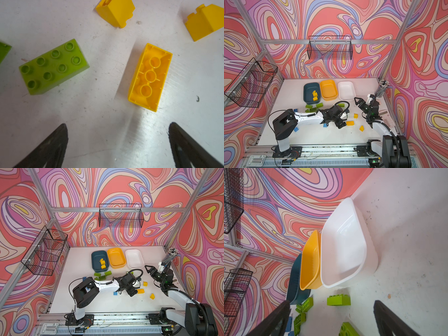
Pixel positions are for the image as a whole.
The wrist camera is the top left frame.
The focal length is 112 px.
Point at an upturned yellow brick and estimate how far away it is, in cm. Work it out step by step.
Position in the image: (149, 77)
Edge pixels: (140, 106), (159, 48)
Span in pixels = √((159 − 140)² + (106 − 48)²) = 61 px
Real span ≈ 6.5 cm
Distance from the camera = focal length × real span ÷ span in pixels = 112 × 6.5 ÷ 61 = 11.9 cm
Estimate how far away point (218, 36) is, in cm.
16.1
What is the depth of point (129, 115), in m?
0.135
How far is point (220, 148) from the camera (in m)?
0.137
